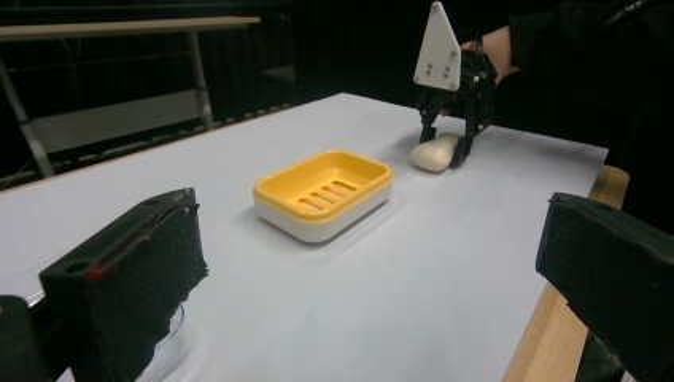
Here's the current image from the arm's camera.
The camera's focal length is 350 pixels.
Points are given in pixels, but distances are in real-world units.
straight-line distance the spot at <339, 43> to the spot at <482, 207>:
956 mm
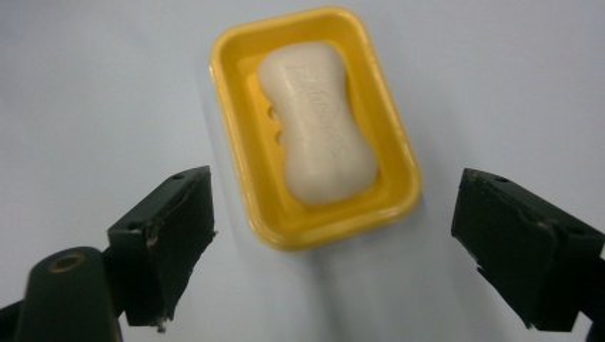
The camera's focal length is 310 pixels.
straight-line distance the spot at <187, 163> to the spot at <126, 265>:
149 mm
